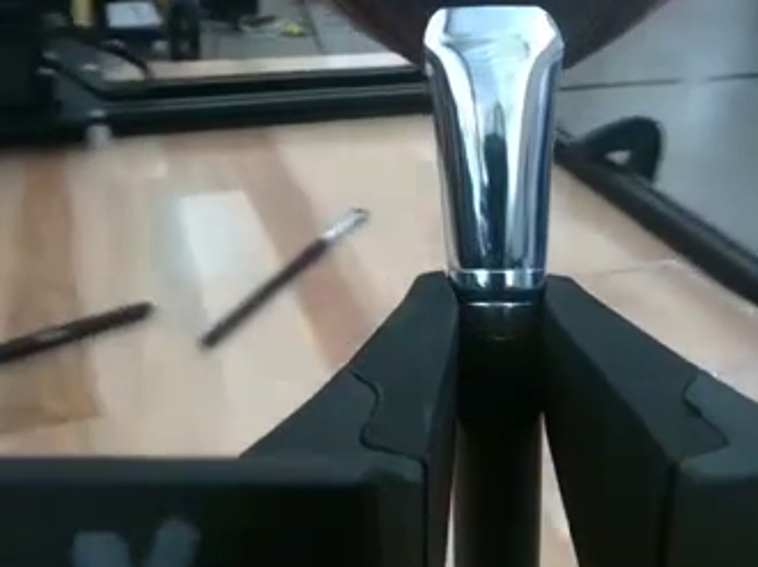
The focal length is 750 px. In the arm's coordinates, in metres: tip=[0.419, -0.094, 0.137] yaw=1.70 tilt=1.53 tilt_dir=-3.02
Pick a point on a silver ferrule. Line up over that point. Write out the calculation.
Silver ferrule: pixel (492, 44)
Spot straight below the gripper: (497, 300)
Offset right in the image: about -0.006 m
Offset up in the image: about 0.001 m
Image right, in the arm's axes = (cos(yaw), sin(yaw)) = (cos(1.70), sin(1.70)) = (-0.129, 0.992)
Image up, in the arm's axes = (-sin(yaw), cos(yaw)) = (-0.992, -0.129)
Move = offset right * image right + offset up * image up = -0.006 * (-0.129, 0.992) + 0.001 * (-0.992, -0.129) = (0.000, -0.006) m
Target = tip + move = (0.419, -0.094) + (0.000, -0.006) = (0.419, -0.100) m
Distance to move = sqrt(0.000^2 + (-0.006)^2) = 0.006 m
Lined up already (within 0.02 m)? 0.006 < 0.02, so yes
